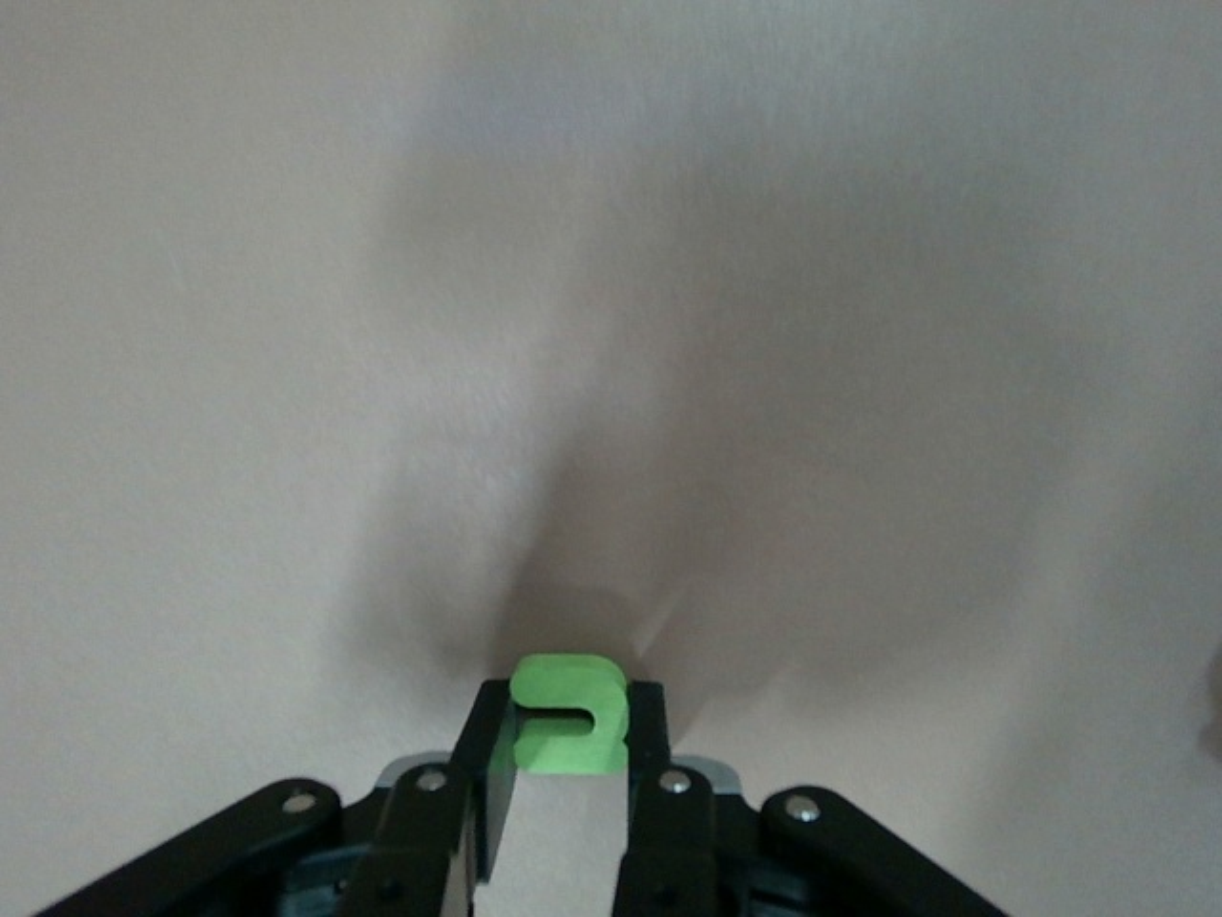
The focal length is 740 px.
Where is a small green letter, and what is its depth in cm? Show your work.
Location: (554, 682)
Opposite edges: (568, 656), (568, 772)
Size in the image = 772 - 656 = 116 px
Real size ~ 2.4 cm
Distance = focal length * real size / size in the image = 740 * 2.4 / 116 = 15.3 cm
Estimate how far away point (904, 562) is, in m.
0.152
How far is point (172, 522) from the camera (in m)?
0.157
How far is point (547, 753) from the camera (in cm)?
15.1
